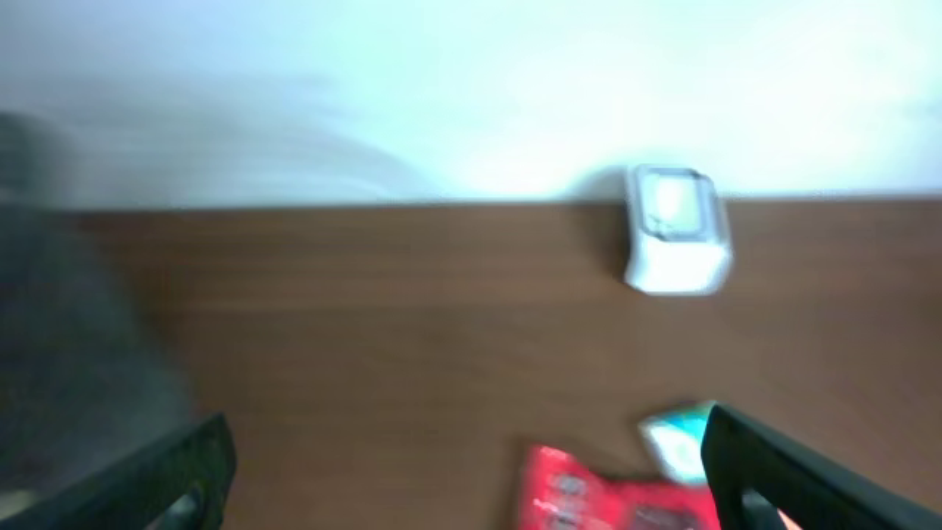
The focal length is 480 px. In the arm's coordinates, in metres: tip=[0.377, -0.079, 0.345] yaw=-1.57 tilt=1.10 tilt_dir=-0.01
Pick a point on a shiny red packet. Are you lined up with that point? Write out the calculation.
Shiny red packet: pixel (570, 501)
Spot straight below the gripper: below the picture
Gap right in the picture ≈ 0.086 m
Gap up in the picture ≈ 0.050 m
Picture right, in the arm's axes = (cos(yaw), sin(yaw)) = (cos(-1.57), sin(-1.57)) = (0.001, -1.000)
Picture up, in the arm's axes = (-sin(yaw), cos(yaw)) = (1.000, 0.001)
Move = gap right * picture right + gap up * picture up = 0.086 * (0.001, -1.000) + 0.050 * (1.000, 0.001) = (0.050, -0.086) m
Goal = tip + move = (0.377, -0.079) + (0.050, -0.086) = (0.427, -0.165) m
Distance to move = sqrt(0.050^2 + (-0.086)^2) = 0.099 m
Lined up (within 0.02 m)? 0.099 >= 0.02, so no
